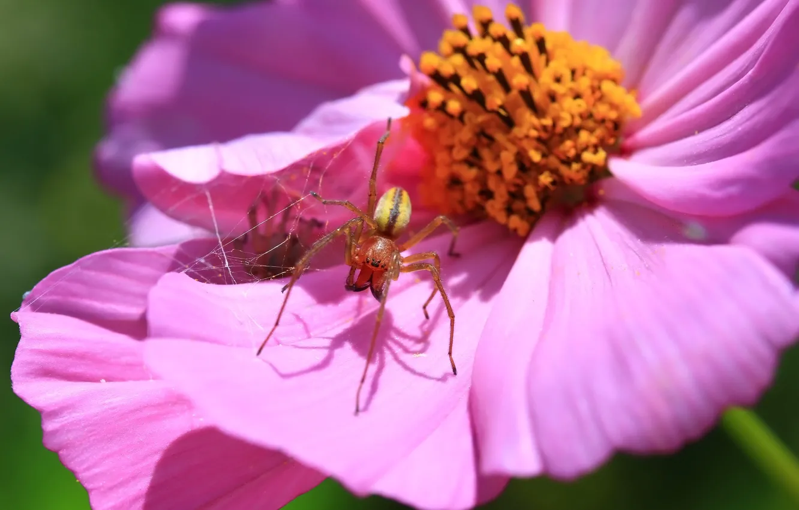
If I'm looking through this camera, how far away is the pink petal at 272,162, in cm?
8.1cm

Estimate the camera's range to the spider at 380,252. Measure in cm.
8.5cm

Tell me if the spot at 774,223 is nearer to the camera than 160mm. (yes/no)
yes

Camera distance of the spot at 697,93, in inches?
3.3in

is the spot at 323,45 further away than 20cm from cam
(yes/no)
no

